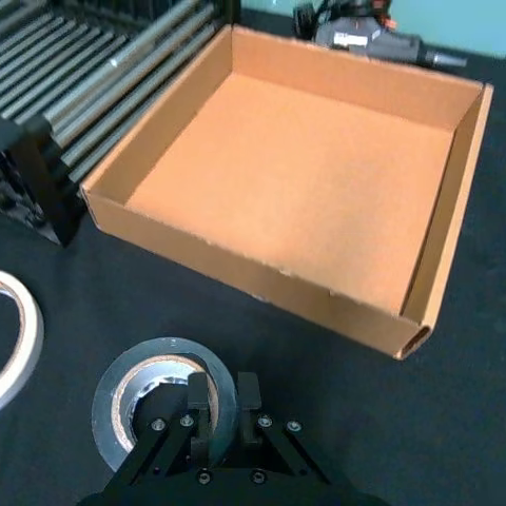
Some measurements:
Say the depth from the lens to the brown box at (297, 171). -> Approximately 29.4 centimetres.
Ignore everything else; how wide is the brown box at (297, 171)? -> Roughly 19.9 centimetres.
